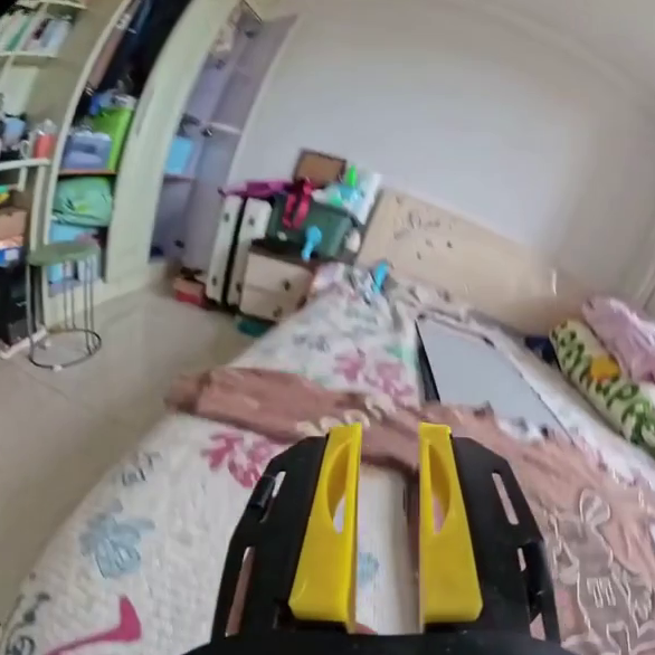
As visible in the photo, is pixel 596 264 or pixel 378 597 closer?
pixel 378 597

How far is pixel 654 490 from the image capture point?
2.035ft

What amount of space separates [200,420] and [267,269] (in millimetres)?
1633

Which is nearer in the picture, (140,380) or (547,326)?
(140,380)

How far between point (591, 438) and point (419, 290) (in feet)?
4.477

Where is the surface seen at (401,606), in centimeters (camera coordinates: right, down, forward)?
(7.7, 33.1, 26.8)

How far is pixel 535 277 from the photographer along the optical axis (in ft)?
7.157

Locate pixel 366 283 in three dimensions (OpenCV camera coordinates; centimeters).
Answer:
(21.7, -26.2, 185.6)

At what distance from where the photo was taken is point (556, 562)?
1.033 feet

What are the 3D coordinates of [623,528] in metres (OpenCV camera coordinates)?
(0.691, 0.427, 0.402)

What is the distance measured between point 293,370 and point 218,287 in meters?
1.783

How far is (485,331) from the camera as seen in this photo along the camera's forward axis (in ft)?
6.165

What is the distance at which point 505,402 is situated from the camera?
884 mm

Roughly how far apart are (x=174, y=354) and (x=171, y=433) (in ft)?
4.746

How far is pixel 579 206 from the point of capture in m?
1.958

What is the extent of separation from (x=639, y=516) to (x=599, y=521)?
283 millimetres

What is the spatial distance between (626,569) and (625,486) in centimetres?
47.0

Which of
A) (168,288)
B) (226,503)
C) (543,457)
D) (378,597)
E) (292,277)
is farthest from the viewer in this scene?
(168,288)

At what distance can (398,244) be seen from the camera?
7.672ft

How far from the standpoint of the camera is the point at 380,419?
631 millimetres

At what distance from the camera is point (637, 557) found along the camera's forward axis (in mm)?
315

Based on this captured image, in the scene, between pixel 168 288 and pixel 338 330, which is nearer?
pixel 338 330

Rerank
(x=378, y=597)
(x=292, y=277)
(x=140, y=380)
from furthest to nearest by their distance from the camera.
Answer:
(x=292, y=277) > (x=140, y=380) > (x=378, y=597)
